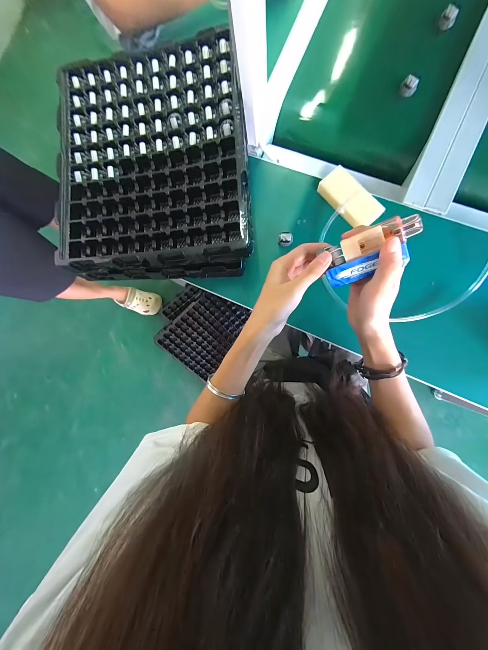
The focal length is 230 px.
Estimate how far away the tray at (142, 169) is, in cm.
44.6
